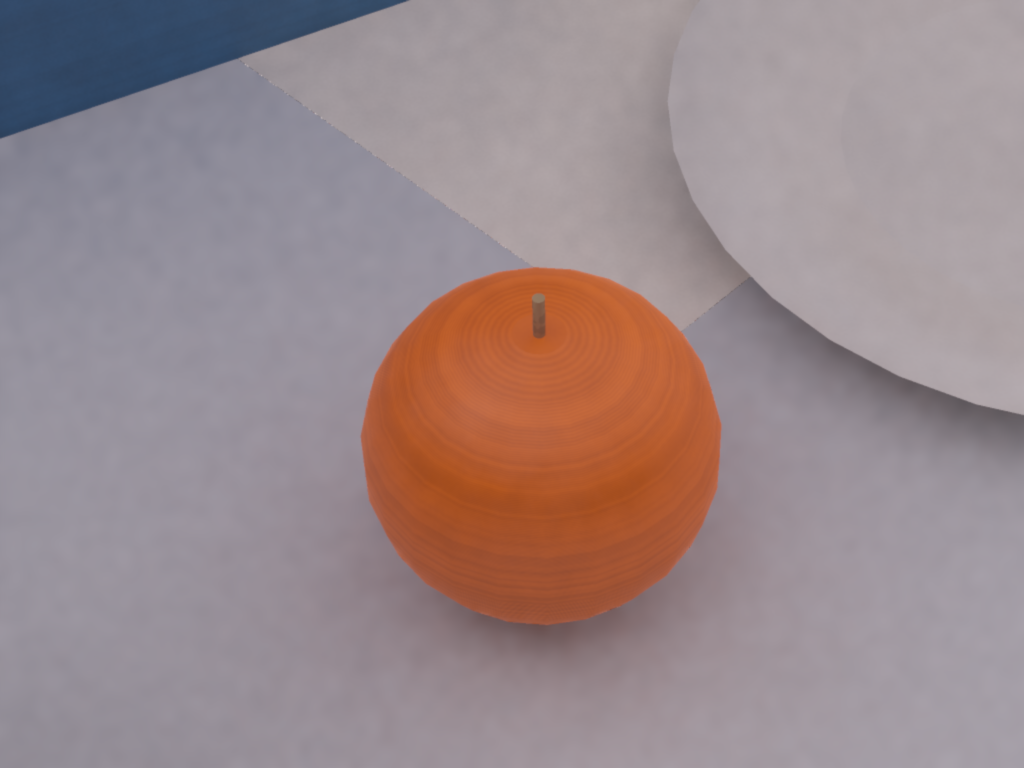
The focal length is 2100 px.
In this image, the depth of point column 87, row 762 is roughly 0.428 meters.
In this image, the depth of point column 501, row 351 is roughly 0.407 meters.
In this image, the depth of point column 798, row 152 is roughly 0.527 meters.
